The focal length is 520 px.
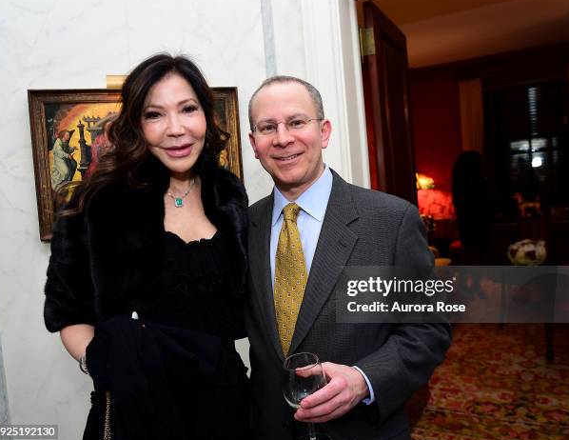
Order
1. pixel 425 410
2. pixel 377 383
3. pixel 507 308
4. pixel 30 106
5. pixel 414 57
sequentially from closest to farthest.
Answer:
pixel 377 383 → pixel 30 106 → pixel 425 410 → pixel 507 308 → pixel 414 57

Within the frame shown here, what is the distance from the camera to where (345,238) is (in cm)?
151

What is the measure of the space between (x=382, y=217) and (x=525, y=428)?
266 centimetres

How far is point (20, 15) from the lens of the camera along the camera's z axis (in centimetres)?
243

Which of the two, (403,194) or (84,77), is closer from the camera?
(84,77)

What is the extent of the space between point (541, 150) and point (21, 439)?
8987 mm

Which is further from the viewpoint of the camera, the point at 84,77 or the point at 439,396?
the point at 439,396

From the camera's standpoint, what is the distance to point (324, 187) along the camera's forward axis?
5.43ft

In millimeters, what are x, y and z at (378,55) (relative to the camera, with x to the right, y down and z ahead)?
(522, -915, 2893)

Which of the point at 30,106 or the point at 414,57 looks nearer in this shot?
the point at 30,106

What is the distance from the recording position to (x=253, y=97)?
166 centimetres

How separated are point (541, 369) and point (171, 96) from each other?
4093 mm

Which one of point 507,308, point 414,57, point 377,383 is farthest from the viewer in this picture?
point 414,57

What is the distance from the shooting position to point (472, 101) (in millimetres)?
9246

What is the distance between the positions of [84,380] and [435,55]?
8154 millimetres

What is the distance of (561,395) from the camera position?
12.7ft

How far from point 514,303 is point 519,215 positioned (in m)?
3.19

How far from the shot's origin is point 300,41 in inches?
104

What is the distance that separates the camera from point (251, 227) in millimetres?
1737

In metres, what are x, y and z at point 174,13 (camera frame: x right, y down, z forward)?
(-0.55, -1.02, 2.58)

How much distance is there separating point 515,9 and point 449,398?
5106 mm

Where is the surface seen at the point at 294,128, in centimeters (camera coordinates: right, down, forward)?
(3, -28, 160)

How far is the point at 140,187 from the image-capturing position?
1636mm
